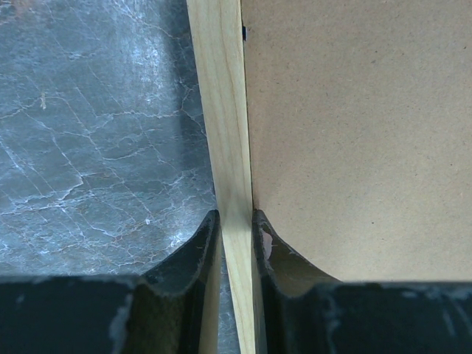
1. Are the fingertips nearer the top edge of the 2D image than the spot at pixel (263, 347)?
Yes.
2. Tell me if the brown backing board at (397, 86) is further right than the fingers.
yes
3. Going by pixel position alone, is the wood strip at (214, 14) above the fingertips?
Yes.
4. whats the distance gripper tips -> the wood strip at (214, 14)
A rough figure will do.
That's about 9 centimeters.
